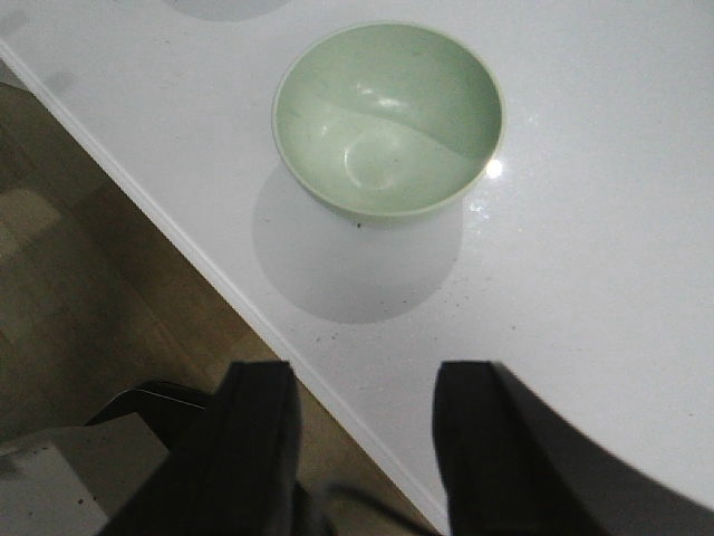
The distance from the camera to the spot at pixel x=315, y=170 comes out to 34.4 cm.
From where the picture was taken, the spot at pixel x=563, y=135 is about 36.6 cm away.
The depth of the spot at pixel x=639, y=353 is 31.0 cm.
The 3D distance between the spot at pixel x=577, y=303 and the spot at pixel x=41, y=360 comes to 116.2 cm.
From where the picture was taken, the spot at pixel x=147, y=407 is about 97.3 cm away.
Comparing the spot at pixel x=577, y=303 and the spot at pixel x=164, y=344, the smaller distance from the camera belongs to the spot at pixel x=577, y=303.
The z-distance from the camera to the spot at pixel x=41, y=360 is 115.0 cm.
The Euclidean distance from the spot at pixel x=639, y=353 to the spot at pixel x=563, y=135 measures 14.8 cm.
